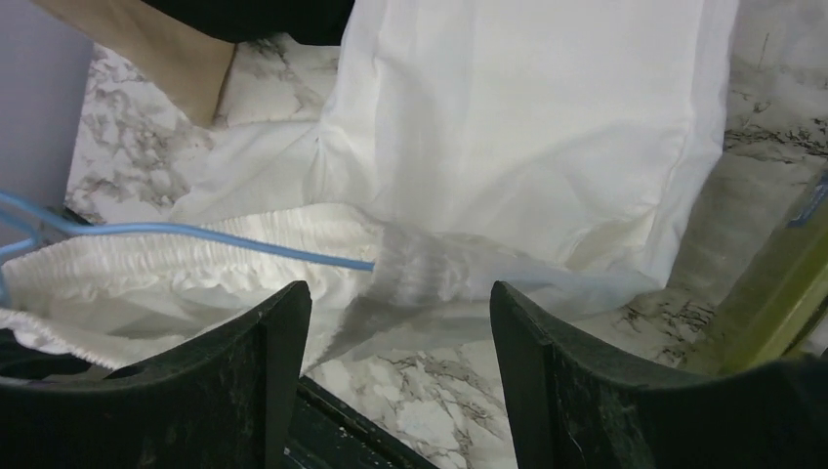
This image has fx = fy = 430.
How far ahead, along the approach direction, is the white fabric located at x=516, y=136 from the gripper fingers? Use mm. Roughly is fine. Return JSON.
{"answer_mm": 164}
left or right of the jaws: the white fabric located at x=516, y=136
Return JSON.
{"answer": "right"}
